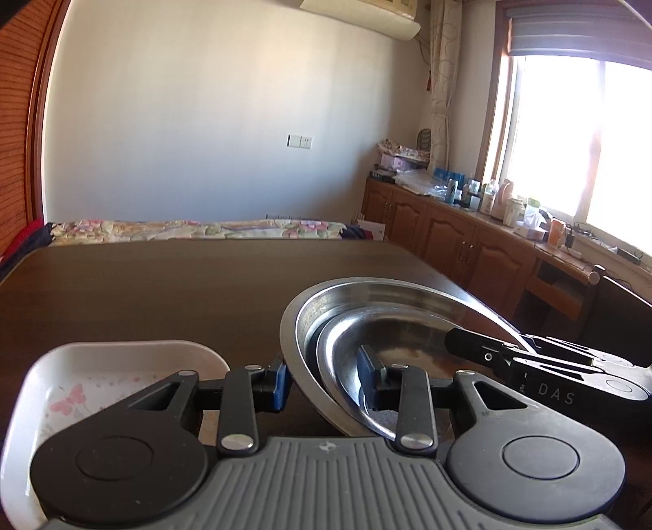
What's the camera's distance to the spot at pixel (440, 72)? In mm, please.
I'd say 1687 millimeters.
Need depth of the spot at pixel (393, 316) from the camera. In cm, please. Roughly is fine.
Looks like 21 centimeters.
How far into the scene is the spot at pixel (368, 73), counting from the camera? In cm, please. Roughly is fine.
The depth is 188 centimeters.
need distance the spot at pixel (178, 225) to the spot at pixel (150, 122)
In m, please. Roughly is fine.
About 0.96 meters.
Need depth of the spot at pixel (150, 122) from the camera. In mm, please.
Looks like 1521 millimeters.
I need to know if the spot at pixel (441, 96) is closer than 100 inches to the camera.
yes
